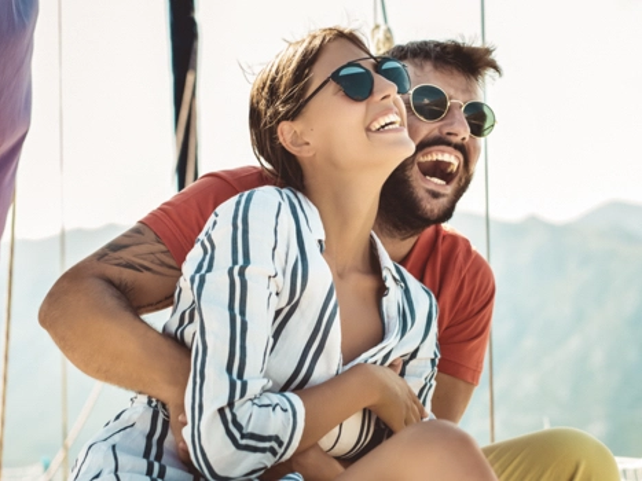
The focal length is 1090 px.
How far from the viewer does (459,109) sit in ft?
6.82

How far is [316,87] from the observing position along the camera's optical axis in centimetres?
148

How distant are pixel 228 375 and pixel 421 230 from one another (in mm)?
917

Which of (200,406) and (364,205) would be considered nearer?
(200,406)

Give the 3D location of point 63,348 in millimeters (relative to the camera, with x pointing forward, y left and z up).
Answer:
(1606, 371, -156)

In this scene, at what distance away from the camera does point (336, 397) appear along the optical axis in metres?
1.28

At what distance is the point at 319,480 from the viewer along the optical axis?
50.7 inches

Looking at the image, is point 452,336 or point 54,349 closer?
point 452,336

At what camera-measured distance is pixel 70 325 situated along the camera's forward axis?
158 cm

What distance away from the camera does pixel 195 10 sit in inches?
140

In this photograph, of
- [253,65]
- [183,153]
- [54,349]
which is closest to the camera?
[253,65]

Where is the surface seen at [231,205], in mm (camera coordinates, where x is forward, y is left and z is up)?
(1352, 109, 43)

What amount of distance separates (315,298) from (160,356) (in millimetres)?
222

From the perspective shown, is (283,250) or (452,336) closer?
(283,250)

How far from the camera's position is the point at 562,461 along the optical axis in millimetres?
1958

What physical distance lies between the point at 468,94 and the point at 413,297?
0.73 metres

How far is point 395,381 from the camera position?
4.47 ft

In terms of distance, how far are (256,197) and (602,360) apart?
108ft

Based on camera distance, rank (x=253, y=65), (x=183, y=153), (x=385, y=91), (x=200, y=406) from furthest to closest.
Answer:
(x=183, y=153)
(x=253, y=65)
(x=385, y=91)
(x=200, y=406)

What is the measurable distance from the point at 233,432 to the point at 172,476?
0.16m

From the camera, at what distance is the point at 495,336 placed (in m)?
35.5

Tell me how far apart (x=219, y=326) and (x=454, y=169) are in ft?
3.22

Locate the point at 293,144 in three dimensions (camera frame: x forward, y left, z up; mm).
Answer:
(1526, 38, 133)
